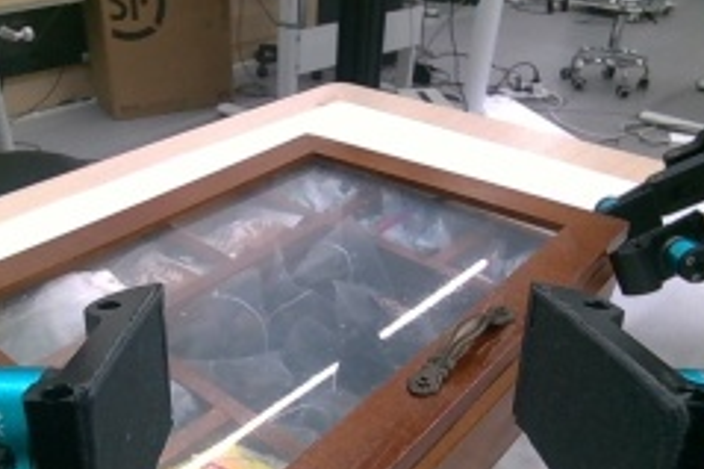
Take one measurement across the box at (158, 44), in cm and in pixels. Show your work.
Physical size ≈ 56.2 cm
Endpoints: (89, 44), (228, 44)
Size in the image = 228 − 89 = 139 px
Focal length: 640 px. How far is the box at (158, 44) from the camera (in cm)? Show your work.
Distance from the camera = focal length × physical size ÷ size in the image = 640 × 56.2 ÷ 139 = 258.8 cm
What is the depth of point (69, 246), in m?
0.293
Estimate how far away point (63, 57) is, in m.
2.546
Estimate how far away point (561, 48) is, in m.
3.428
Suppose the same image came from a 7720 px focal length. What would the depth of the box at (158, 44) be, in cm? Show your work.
Distance from the camera = focal length × physical size ÷ size in the image = 7720 × 56.2 ÷ 139 = 3121.3 cm
